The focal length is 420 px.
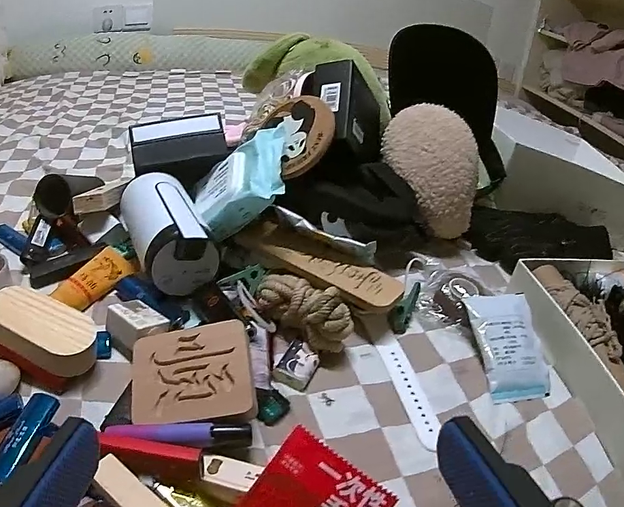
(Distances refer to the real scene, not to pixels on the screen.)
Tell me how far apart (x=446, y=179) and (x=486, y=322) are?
0.532 feet

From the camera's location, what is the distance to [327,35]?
1.22 m

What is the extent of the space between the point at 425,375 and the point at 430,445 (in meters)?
0.06

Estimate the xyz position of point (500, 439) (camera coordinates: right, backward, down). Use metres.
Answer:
(0.139, -0.256, 0.127)

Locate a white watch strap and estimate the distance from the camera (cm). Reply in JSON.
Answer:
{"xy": [409, 392], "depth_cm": 28.5}

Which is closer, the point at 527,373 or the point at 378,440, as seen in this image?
the point at 378,440

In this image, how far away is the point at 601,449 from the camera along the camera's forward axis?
0.833 ft

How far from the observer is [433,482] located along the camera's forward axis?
22.4cm

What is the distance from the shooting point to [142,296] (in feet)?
1.03

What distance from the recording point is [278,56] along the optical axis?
510 mm

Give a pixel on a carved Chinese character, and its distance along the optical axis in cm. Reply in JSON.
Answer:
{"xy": [194, 378], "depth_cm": 23.2}

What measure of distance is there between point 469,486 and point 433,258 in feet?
1.25

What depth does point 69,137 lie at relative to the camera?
579mm

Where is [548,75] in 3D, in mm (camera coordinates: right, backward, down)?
(971, -1395, -744)

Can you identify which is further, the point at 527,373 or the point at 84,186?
the point at 84,186

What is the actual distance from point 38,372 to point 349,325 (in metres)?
0.22

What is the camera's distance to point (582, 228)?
54.3 centimetres

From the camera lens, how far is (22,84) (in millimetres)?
816
